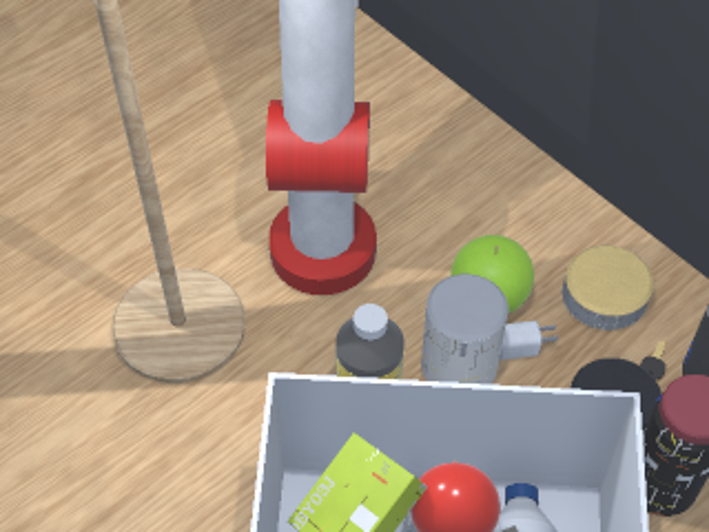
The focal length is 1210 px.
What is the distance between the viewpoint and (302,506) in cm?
97.9

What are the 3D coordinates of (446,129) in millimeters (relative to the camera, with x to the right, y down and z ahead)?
(102, -151, 1381)

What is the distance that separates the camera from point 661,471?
1039 mm

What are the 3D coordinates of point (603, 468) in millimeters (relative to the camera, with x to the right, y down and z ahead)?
(222, 181, 1087)

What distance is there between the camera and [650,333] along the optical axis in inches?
48.06

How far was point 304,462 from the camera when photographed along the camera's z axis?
1116 mm

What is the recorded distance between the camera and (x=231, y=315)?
121.8 centimetres

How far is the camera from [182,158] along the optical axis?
1359mm

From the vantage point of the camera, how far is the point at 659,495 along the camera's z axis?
1.07m

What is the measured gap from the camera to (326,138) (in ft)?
3.61

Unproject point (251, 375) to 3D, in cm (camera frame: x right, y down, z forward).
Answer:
(-10.2, 10.8, 119.2)

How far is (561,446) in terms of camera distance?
105.8 cm
